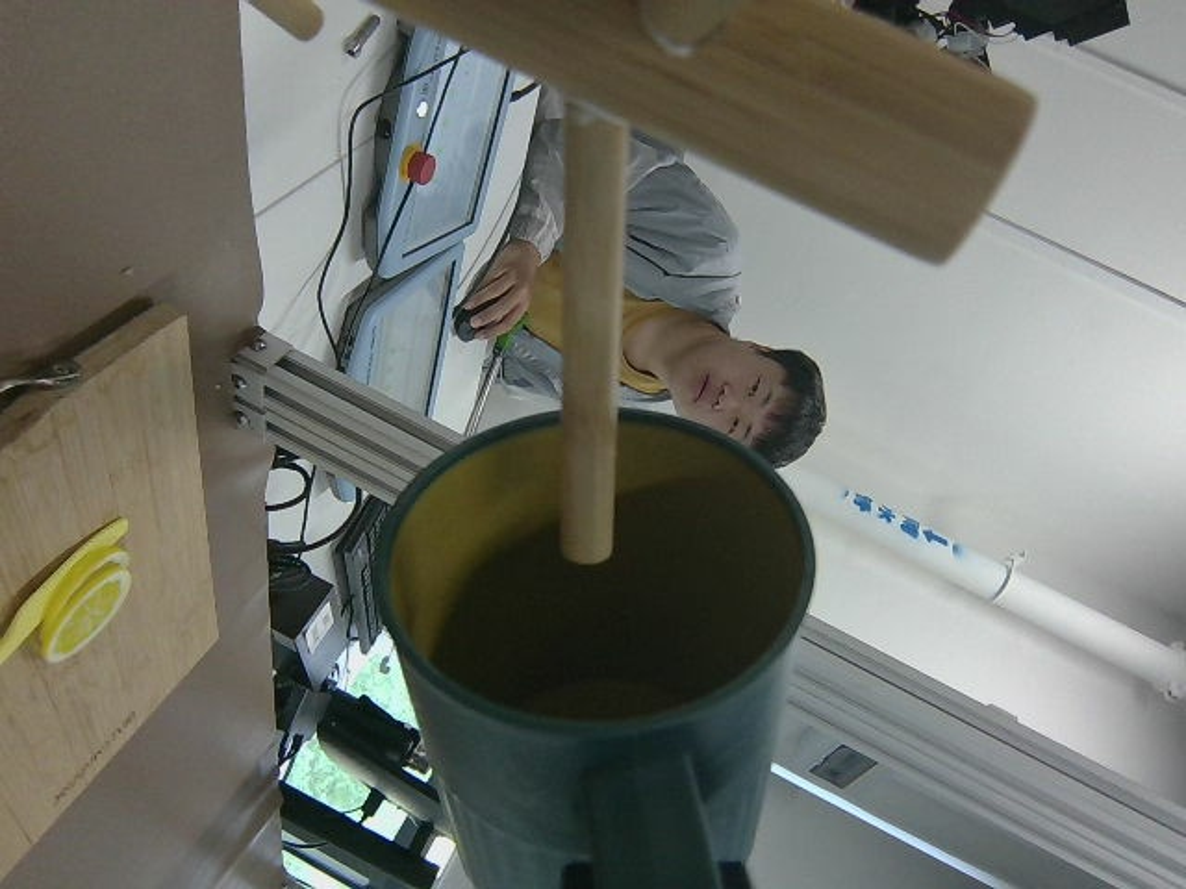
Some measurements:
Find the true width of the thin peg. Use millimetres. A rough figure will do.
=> 10 millimetres.
